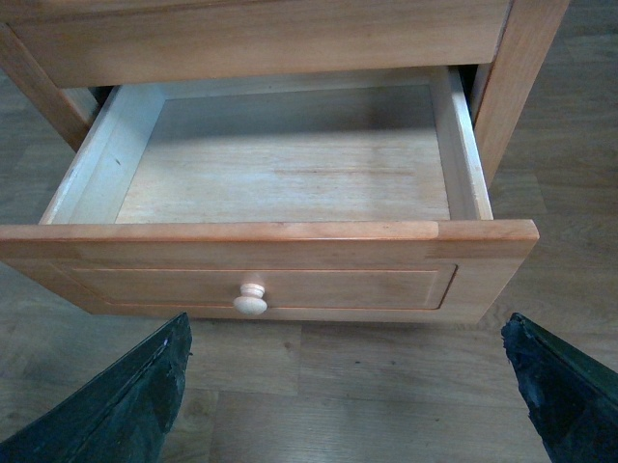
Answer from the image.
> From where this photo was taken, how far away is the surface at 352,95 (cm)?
46.0 centimeters
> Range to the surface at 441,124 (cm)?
38.3 centimeters
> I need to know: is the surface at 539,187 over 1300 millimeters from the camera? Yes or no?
no
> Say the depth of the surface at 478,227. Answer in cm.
22.2 centimeters
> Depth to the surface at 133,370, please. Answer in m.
0.075 meters
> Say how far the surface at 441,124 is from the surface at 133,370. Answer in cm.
37.7 centimeters
